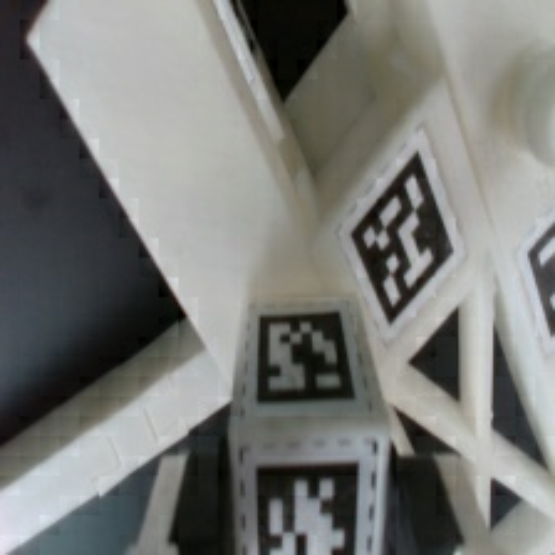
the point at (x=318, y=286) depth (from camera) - 4.0 inches.
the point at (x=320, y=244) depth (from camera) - 3.9 inches.
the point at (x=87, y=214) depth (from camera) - 7.6 inches.
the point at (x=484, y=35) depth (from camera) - 3.5 inches.
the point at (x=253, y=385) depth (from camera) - 2.9 inches.
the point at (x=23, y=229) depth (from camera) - 7.6 inches.
